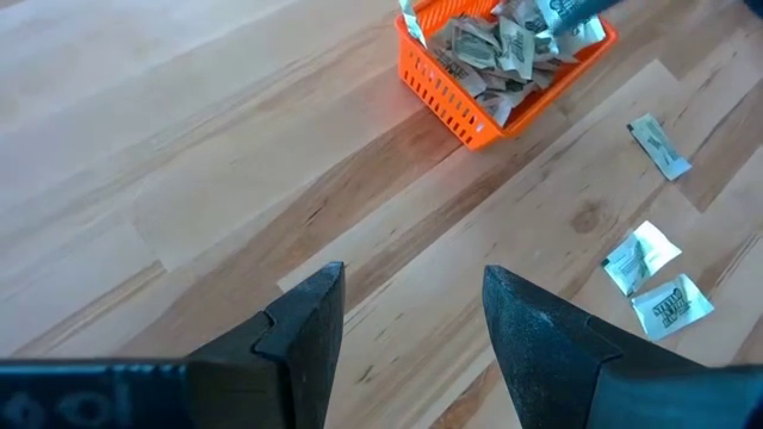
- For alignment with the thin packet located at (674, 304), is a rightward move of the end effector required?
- Yes.
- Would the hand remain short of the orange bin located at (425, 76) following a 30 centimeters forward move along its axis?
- No.
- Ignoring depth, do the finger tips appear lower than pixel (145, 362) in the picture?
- No.
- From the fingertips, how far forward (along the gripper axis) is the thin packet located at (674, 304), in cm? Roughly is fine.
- 17 centimeters.
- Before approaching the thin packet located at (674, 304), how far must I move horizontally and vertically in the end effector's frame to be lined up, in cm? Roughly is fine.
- Right by 22 centimeters / down by 11 centimeters.
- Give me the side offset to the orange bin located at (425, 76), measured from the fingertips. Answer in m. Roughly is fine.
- Right by 0.02 meters.
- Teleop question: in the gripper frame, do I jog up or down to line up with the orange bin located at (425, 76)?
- Up.
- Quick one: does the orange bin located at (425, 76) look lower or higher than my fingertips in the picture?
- Higher.
